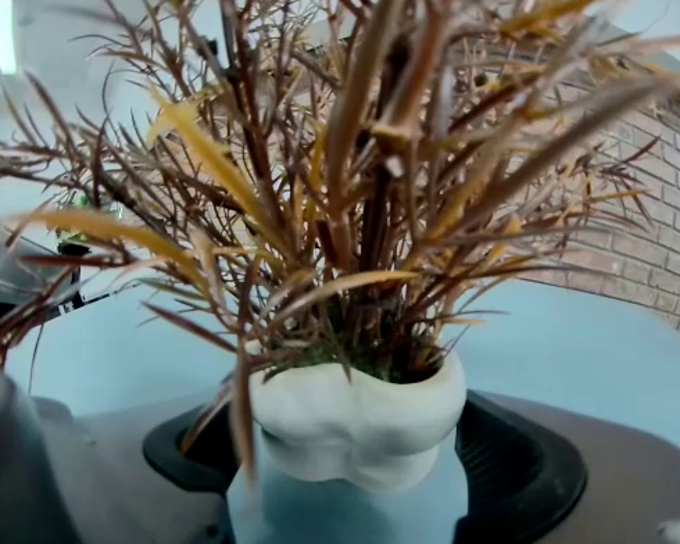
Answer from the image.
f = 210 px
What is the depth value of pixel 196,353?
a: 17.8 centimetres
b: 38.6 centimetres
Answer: a
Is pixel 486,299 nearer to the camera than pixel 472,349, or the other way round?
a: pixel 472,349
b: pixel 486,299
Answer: a
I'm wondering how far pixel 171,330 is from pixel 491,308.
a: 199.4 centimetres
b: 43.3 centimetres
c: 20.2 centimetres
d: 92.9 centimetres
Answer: b
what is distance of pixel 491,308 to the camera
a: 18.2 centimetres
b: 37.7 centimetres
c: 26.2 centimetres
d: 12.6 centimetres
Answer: c
